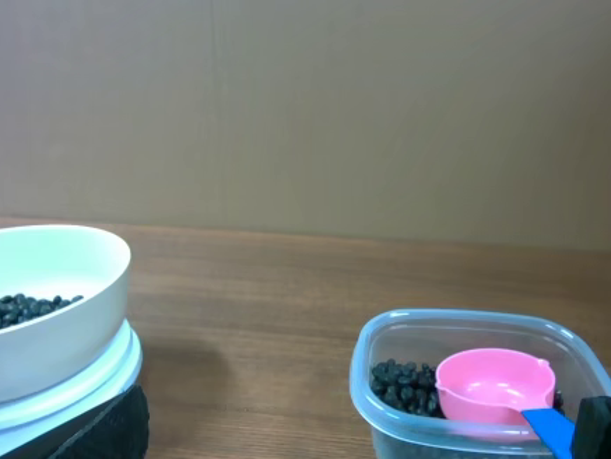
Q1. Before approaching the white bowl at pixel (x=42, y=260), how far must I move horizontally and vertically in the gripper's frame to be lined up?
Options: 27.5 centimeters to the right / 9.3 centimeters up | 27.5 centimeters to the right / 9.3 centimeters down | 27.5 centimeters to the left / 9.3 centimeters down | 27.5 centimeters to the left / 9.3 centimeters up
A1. 27.5 centimeters to the left / 9.3 centimeters down

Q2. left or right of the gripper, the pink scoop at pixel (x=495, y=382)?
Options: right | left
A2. right

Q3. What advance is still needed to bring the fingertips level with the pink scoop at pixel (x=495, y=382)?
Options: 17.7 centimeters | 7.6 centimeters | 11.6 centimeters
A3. 17.7 centimeters

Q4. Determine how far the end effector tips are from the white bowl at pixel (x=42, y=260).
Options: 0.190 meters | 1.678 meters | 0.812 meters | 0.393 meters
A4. 0.393 meters

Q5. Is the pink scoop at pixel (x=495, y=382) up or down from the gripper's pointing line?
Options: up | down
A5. down

